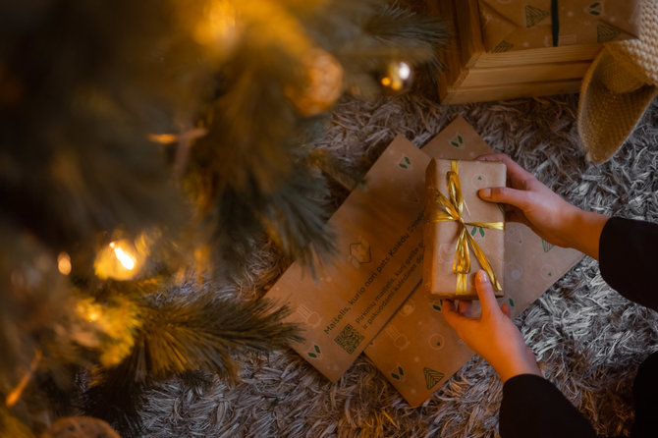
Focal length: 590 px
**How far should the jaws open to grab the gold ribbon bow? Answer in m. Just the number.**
0.093

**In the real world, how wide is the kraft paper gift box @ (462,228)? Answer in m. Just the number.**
0.099

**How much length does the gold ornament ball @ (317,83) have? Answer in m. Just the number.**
0.053

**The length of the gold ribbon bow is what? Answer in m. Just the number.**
0.173

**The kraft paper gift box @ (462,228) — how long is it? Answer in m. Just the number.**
0.175

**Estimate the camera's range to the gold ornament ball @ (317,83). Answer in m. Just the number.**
0.464

